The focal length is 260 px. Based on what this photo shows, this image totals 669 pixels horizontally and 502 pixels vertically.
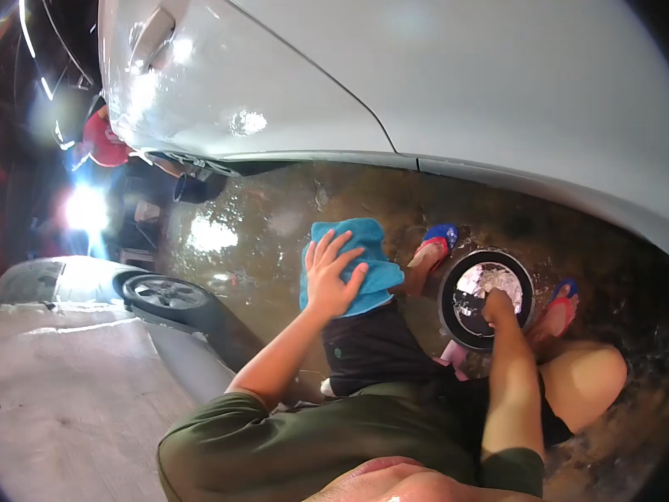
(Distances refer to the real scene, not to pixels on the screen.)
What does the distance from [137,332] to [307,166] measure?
3.525 ft

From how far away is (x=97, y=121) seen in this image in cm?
98.6

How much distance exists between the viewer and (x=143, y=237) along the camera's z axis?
7.444 feet

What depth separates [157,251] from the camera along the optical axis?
231.1cm

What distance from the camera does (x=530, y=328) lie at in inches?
23.88

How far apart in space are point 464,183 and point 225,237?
4.666 feet

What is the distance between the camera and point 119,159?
1365 millimetres

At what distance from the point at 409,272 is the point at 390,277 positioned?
35.5cm

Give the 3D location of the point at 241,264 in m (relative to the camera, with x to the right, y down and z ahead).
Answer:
(-0.558, 0.081, 1.480)

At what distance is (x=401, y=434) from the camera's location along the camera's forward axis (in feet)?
0.766

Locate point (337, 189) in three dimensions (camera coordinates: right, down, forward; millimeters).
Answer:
(16, -277, 1136)

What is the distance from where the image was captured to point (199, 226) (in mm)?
1845

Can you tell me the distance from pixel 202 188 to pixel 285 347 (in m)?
1.922

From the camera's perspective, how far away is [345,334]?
1.596 feet

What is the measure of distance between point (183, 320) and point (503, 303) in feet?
4.638

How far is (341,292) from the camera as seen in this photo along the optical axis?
0.459m

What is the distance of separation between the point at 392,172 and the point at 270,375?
35.34 inches

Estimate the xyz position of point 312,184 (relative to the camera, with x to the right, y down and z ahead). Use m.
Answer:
(-0.107, -0.326, 1.241)
